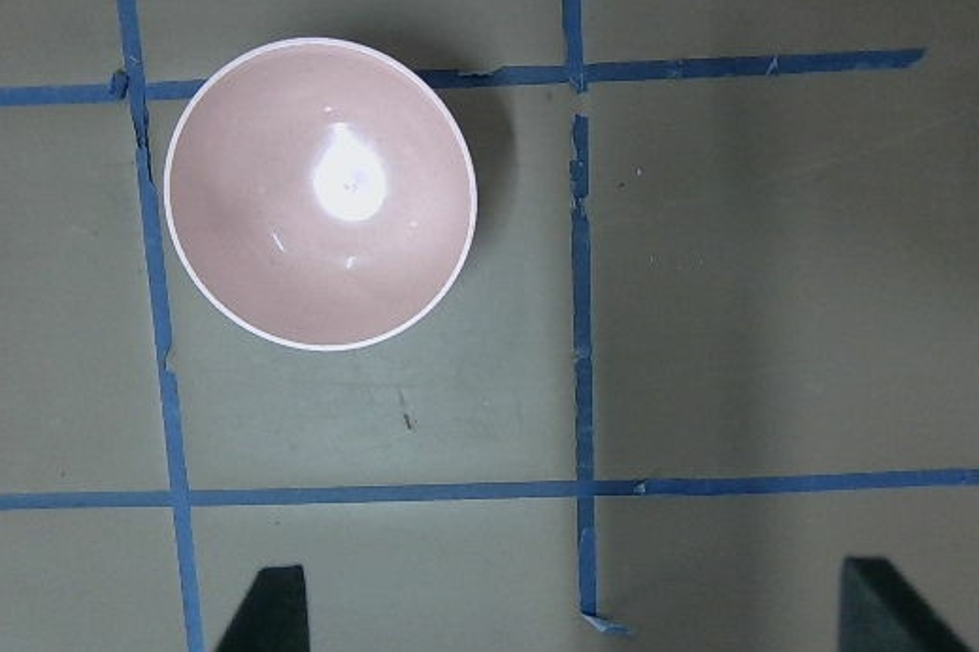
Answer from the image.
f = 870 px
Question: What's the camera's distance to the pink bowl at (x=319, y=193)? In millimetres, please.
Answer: Roughly 477 mm

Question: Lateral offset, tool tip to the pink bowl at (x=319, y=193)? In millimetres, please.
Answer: Left by 111 mm

